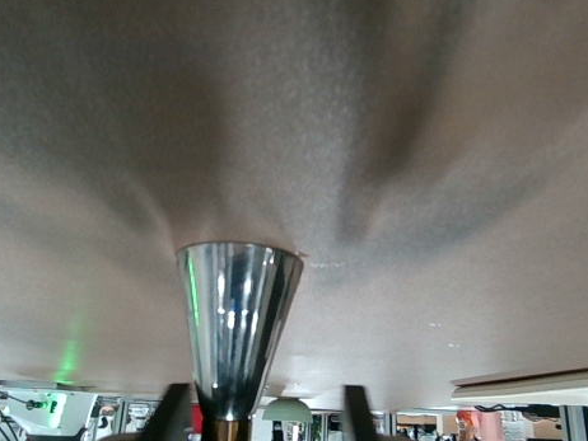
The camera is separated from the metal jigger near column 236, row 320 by 14.3 cm.
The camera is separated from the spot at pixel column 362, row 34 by 6.4 cm.
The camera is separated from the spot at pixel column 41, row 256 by 16.0 cm.
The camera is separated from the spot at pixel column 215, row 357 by 14.2 cm.
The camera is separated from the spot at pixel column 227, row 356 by 14.2 cm.
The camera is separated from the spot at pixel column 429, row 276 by 16.3 cm.
